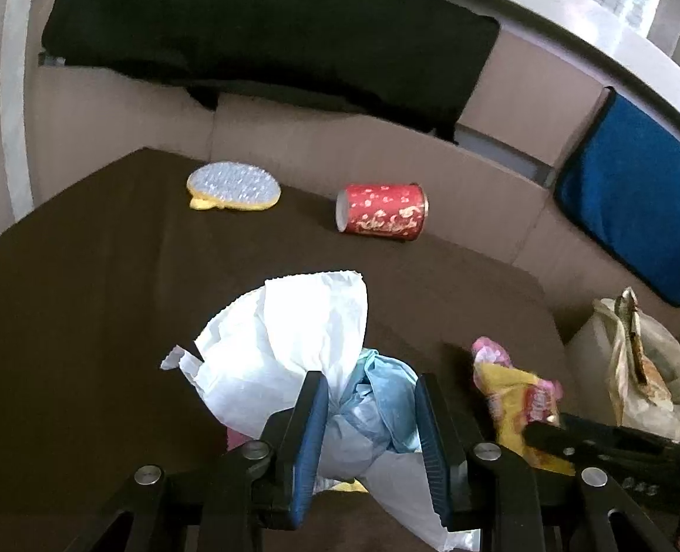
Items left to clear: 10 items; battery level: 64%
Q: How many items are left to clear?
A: 10 items
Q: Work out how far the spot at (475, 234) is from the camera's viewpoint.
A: 17.4 inches
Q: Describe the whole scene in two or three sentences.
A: A black gripper with two jaws is over a dark brown surface, with crumpled white and light blue material at its jaws. A red cup lies on its side near the back, beside an oval silvery item with a yellow edge, and a yellow and pink packet is on the right. Behind the surface is a beige seat back or panel with dark and blue fabric on it, and a bag-lined container stands at the right.
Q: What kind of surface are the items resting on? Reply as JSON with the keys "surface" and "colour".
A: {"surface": "flat tabletop-like surface", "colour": "dark brown"}
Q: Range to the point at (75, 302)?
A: 8.4 inches
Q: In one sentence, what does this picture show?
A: A robot gripper is at a crumpled white and light blue bundle on a dark brown surface, with a red cup, an oval silvery item and a yellow packet around it.
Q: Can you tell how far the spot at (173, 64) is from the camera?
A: 14.1 inches
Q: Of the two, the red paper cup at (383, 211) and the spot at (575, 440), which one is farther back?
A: The red paper cup at (383, 211)
